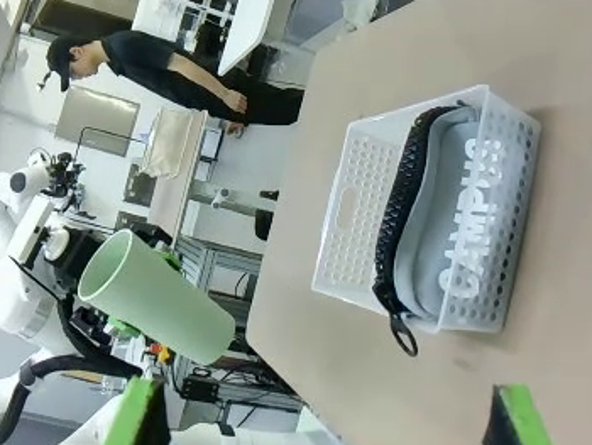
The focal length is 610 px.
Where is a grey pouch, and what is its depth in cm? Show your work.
Location: (422, 202)
Opposite edges: (396, 339), (443, 107)
Size in pixels = √((443 − 396)² + (339 − 107)²) = 237 px
Physical size ≈ 21.1 cm
Distance = focal length × physical size ÷ size in pixels = 610 × 21.1 ÷ 237 = 54.3 cm
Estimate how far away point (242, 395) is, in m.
2.374
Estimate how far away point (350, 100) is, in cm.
97.4
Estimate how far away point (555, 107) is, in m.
0.507
